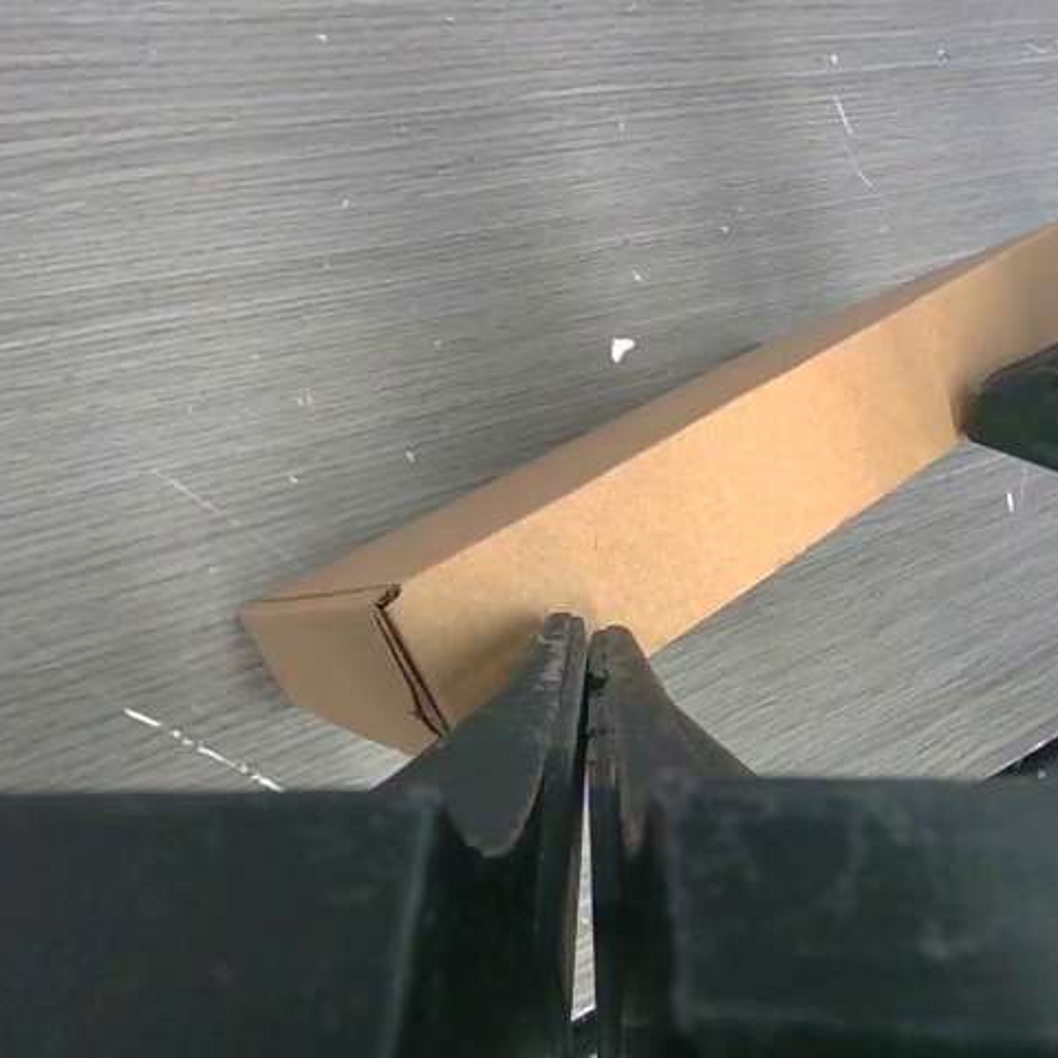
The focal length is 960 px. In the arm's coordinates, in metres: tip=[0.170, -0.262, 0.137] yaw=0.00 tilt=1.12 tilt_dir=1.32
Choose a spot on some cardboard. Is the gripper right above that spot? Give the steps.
Cardboard: pixel (664, 508)
Spot straight below the gripper: (371, 676)
Offset right in the picture ≈ 0.017 m
Offset up in the picture ≈ 0.024 m
Picture right, in the arm's axes = (cos(yaw), sin(yaw)) = (cos(0.00), sin(0.00)) = (1.000, 0.000)
Picture up, in the arm's axes = (-sin(yaw), cos(yaw)) = (0.000, 1.000)
Move = offset right * picture right + offset up * picture up = 0.017 * (1.000, 0.000) + 0.024 * (0.000, 1.000) = (0.017, 0.024) m
Goal = tip + move = (0.170, -0.262) + (0.017, 0.024) = (0.187, -0.238) m
Length of the move = sqrt(0.017^2 + 0.024^2) = 0.029 m
Lined up (within 0.02 m)? 0.029 >= 0.02, so no
